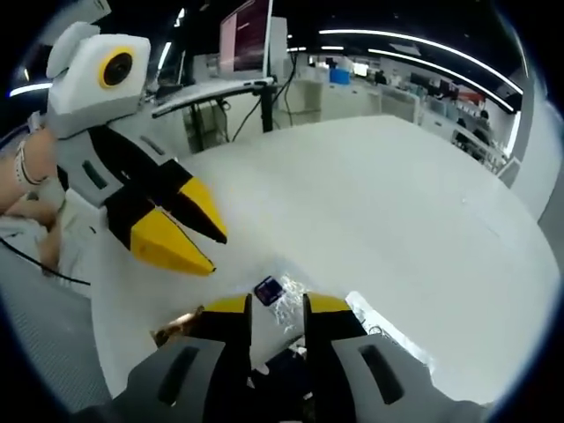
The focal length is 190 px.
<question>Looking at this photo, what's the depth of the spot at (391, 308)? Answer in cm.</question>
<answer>13 cm</answer>
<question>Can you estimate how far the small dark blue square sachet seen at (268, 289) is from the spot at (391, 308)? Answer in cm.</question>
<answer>11 cm</answer>
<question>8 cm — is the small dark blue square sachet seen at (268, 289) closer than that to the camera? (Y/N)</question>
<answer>N</answer>
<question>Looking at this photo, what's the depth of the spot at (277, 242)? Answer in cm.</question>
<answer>19 cm</answer>
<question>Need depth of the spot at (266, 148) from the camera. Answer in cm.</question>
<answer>36 cm</answer>
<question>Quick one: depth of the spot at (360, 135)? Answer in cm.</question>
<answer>44 cm</answer>
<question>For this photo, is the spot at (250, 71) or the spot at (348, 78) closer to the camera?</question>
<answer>the spot at (250, 71)</answer>
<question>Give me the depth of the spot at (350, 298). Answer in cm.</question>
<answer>14 cm</answer>
